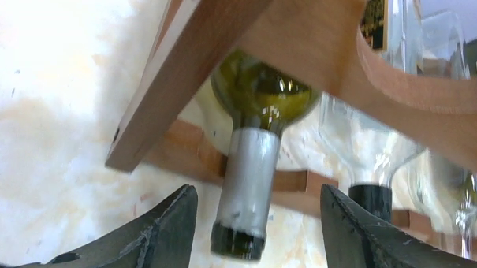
**teleop check: sideways distance from claw to the bottle seen at (265, 100)? (Unit: cm) Reply in plain English.**
With respect to the gripper tips, the lateral displacement of the bottle seen at (265, 100) is 0.4 cm right.

**In this image, how far are the gripper's fingertips from the rack seen at (285, 16)? (Unit: cm) Reply in plain English.**
Straight-line range from the fingertips to the rack seen at (285, 16): 8.0 cm.

**Determine the axial distance between the fingertips and the bottle seen at (265, 100). (Unit: cm) Reply in plain English.**
Depth-wise, along the approach, the bottle seen at (265, 100) lies in front of the fingers by 5.6 cm.

